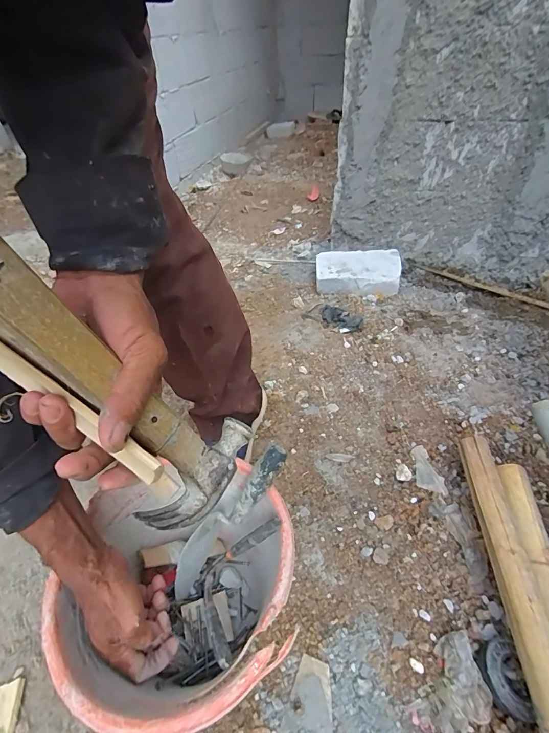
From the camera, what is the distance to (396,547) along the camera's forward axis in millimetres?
588

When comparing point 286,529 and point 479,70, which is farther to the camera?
point 479,70

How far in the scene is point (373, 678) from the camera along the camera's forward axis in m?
0.480

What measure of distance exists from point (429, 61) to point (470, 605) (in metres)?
1.261

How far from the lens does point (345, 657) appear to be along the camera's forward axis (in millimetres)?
493

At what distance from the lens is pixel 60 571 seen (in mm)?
369

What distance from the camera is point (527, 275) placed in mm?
1197

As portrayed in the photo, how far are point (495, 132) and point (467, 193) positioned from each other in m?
0.171

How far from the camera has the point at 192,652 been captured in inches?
19.07

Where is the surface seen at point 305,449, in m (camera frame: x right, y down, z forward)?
(0.065, 0.172, 0.744)

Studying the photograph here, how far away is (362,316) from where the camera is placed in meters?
1.072

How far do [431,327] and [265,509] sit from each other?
2.457 feet

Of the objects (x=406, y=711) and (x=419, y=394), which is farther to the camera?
(x=419, y=394)

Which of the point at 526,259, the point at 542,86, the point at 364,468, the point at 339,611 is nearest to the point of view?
the point at 339,611

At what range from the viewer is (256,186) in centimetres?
197.4

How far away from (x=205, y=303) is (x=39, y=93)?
0.809ft

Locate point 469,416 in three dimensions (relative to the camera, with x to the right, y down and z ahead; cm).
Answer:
(41.8, 10.7, 77.1)

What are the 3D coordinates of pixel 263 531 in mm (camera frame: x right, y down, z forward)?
(-14, 206, 450)

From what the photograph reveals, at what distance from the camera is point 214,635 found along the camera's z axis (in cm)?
40.1

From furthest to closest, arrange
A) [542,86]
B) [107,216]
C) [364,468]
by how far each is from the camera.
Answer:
[542,86] > [364,468] > [107,216]

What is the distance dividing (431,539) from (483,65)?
3.840 ft

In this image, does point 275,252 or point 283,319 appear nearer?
point 283,319

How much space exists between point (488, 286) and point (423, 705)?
1123 millimetres
